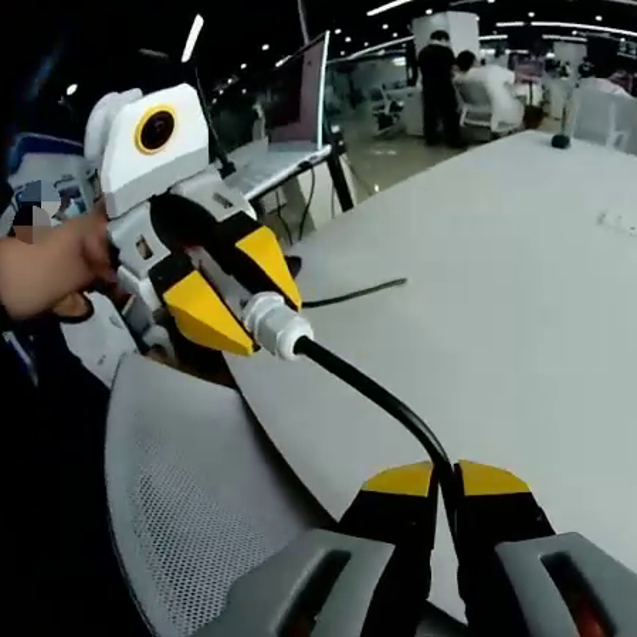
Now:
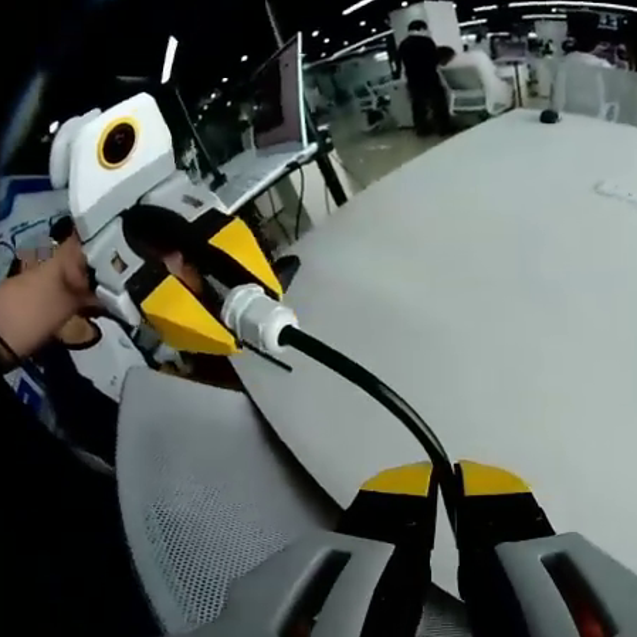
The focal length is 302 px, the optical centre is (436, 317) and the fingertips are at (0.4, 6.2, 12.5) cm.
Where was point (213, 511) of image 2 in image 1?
[201, 508]
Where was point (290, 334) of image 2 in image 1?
[304, 344]
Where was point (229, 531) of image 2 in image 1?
[215, 528]
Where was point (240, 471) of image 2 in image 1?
[228, 468]
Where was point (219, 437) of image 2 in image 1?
[209, 434]
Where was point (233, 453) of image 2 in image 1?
[222, 450]
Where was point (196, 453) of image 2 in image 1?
[186, 448]
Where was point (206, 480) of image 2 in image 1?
[195, 476]
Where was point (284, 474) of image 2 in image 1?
[271, 474]
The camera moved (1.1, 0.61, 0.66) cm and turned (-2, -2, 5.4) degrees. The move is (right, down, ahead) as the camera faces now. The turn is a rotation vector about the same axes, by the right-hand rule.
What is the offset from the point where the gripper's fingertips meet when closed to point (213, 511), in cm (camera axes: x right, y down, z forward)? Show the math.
Match in image 1: (201, 508)
Lens distortion: too large to triangulate
Depth ≈ 15.7 cm
Right of the camera ≈ -18.5 cm
Down from the camera ≈ 16.1 cm
Offset = (right, down, depth) - fingertips = (-18.5, 16.1, 15.7) - (0.4, 6.2, 12.5) = (-18.9, 9.9, 3.2) cm
If I closed now, would that point be between the fingertips? no
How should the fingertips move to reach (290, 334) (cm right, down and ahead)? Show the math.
Match in image 1: (304, 344)
Lens distortion: too large to triangulate
Depth ≈ 9.5 cm
Right of the camera ≈ -5.0 cm
Down from the camera ≈ 0.6 cm
Offset = (right, down, depth) - fingertips = (-5.0, 0.6, 9.5) - (0.4, 6.2, 12.5) = (-5.4, -5.6, -3.0) cm
If I closed now, would that point be between the fingertips? no
